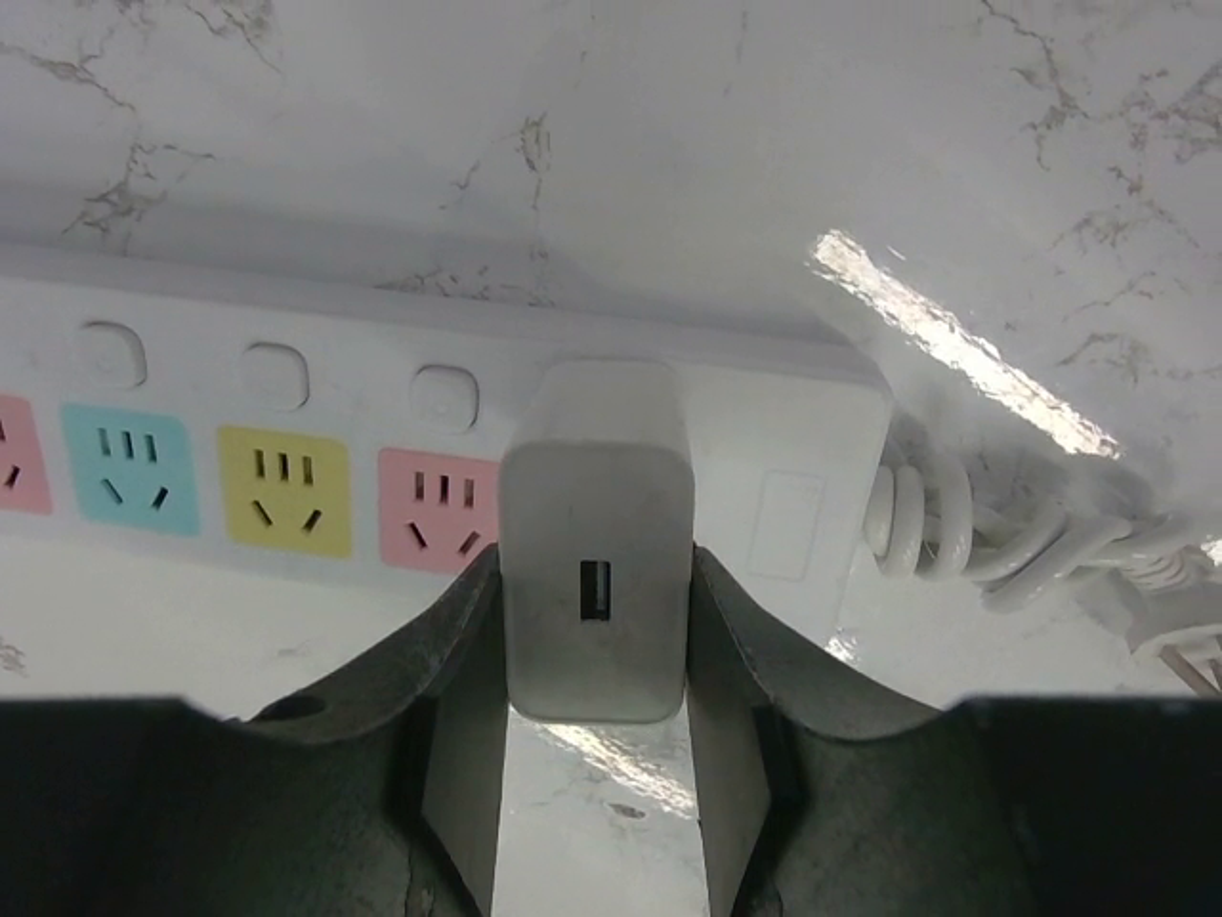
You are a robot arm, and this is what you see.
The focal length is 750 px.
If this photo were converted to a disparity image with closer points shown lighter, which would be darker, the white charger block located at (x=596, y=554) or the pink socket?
the pink socket
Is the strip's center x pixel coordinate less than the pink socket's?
no
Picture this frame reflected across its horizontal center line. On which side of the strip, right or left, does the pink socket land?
left
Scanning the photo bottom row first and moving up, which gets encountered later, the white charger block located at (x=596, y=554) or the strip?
the strip
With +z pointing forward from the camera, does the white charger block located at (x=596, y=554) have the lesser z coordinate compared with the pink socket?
yes
